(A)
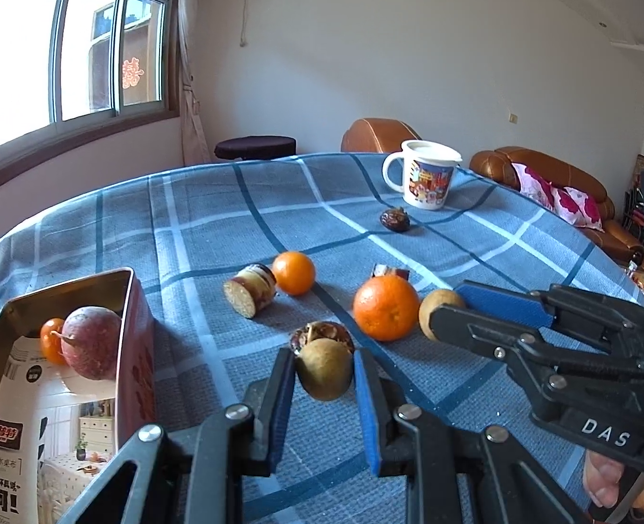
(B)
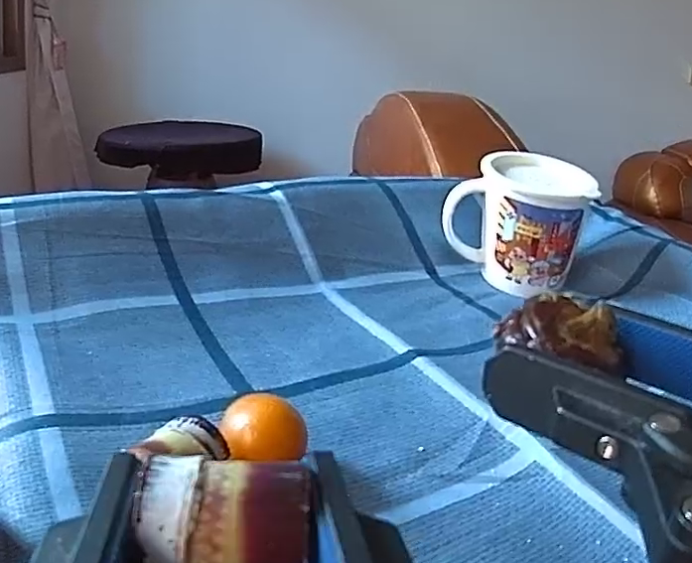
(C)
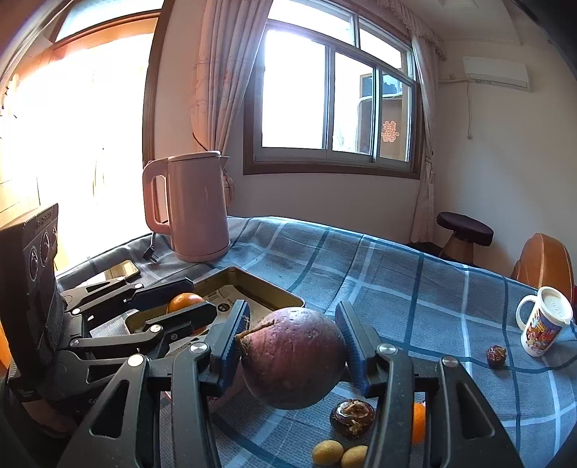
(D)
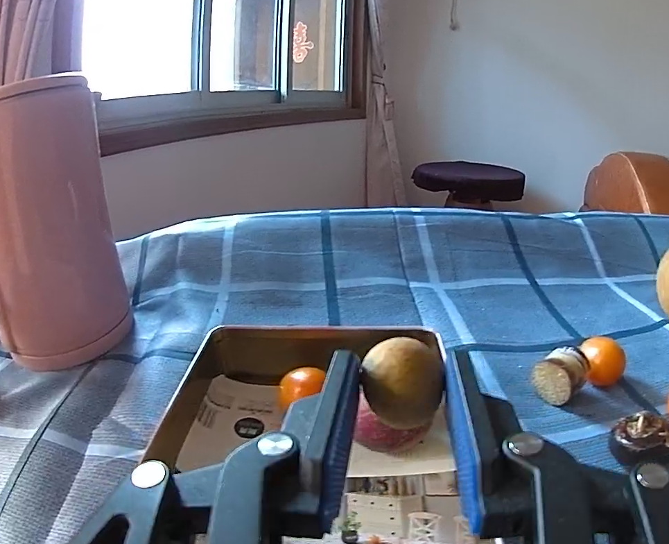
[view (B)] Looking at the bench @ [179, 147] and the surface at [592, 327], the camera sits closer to the surface at [592, 327].
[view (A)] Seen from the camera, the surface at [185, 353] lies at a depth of 179 mm.
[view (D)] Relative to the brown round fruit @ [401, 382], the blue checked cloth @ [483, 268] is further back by 306 mm.
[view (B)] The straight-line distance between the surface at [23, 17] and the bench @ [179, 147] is 876 mm.
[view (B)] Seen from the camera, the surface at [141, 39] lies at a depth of 2314 mm.
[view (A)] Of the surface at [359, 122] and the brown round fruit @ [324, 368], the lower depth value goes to the brown round fruit @ [324, 368].
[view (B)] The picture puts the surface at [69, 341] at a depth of 322 mm.
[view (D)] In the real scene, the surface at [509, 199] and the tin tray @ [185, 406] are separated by 2079 mm, point to point.
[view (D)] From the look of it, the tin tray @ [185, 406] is 218 mm from the camera.
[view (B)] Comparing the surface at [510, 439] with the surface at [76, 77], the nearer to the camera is the surface at [510, 439].
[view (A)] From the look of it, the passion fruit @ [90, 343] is 128 mm from the camera.
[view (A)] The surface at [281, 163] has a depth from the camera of 432 mm.
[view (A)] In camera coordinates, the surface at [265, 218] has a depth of 362 mm.
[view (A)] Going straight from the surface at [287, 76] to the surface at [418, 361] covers 2486 mm.
